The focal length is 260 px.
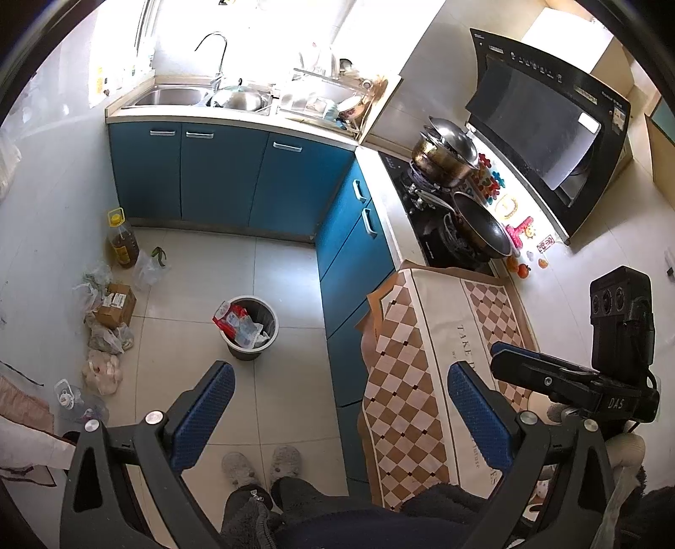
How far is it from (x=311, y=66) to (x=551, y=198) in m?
1.083

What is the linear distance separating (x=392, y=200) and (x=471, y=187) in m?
0.547

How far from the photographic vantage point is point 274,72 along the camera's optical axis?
942 mm

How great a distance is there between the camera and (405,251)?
0.736 metres

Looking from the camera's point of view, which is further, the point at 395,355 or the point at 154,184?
the point at 154,184

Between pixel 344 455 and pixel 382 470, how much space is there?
43.5cm

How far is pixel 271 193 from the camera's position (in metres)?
1.198

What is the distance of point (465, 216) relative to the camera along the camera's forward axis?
2.799ft

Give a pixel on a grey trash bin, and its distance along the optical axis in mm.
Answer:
(249, 328), 1009 mm

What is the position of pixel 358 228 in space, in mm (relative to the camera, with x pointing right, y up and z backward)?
(80, 215, -1006)

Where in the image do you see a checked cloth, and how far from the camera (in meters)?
[422,372], 0.576 meters

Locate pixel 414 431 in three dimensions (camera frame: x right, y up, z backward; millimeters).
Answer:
(195, -380, -556)

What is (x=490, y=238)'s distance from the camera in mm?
831

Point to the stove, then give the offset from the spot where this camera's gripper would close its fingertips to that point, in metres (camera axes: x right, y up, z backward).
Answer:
(448, 227), offset (0.387, 0.229, -0.700)

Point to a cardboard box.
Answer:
[114, 299]

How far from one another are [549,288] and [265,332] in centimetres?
116.8

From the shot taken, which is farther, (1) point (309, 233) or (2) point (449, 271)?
(1) point (309, 233)

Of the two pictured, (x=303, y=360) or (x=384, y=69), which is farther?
(x=303, y=360)

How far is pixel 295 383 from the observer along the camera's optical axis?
1.123m

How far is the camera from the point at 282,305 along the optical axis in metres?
1.317

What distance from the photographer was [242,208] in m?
1.249

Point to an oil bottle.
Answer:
[122,245]
